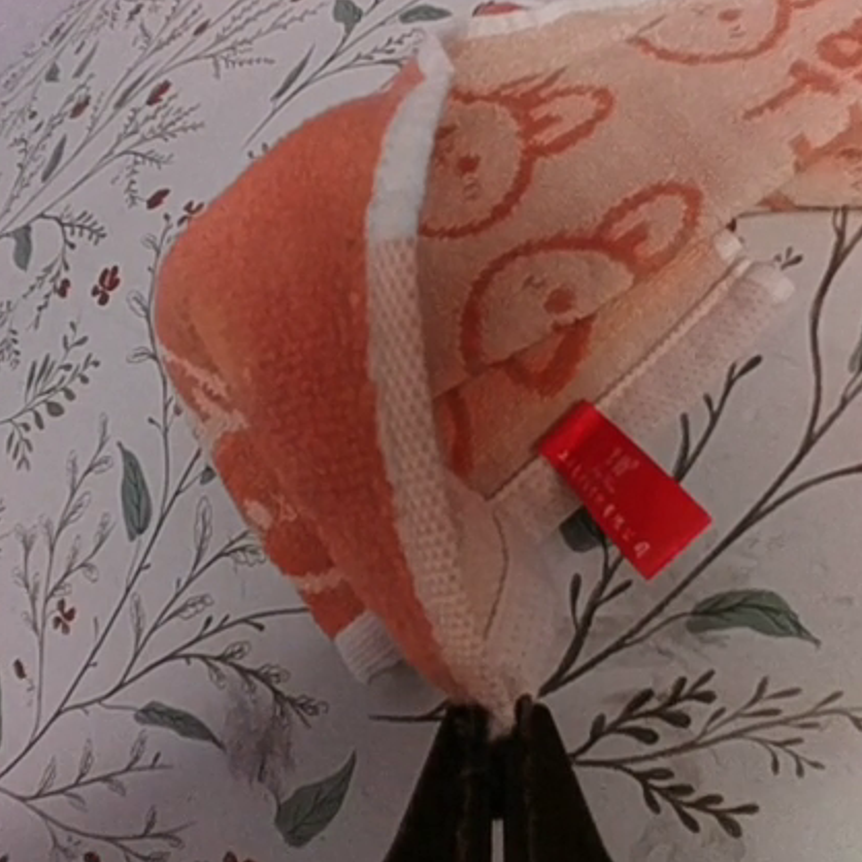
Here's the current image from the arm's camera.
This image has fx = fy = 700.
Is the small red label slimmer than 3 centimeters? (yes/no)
yes
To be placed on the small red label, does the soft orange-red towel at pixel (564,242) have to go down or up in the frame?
down
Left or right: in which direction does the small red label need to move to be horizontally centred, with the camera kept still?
left
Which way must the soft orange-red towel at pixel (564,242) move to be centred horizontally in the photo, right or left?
left
